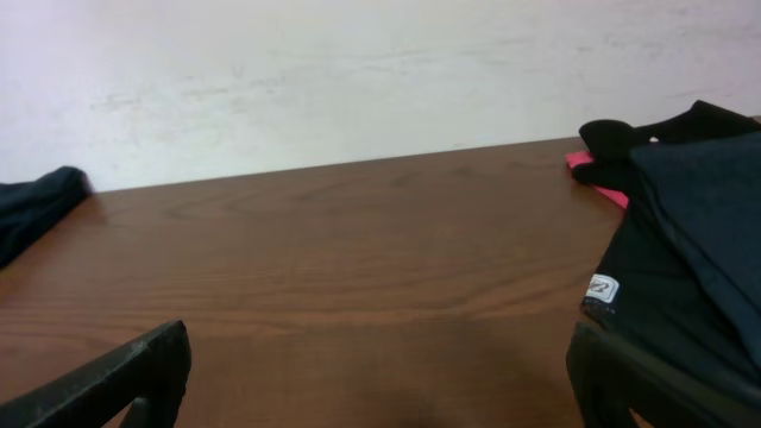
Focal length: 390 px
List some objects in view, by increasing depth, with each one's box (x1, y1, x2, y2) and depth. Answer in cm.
black cloth: [573, 102, 761, 405]; 30.3 cm
dark blue cloth: [630, 132, 761, 367]; 35.5 cm
pink cloth: [566, 151, 628, 208]; 50.3 cm
black cloth: [0, 166, 88, 269]; 54.5 cm

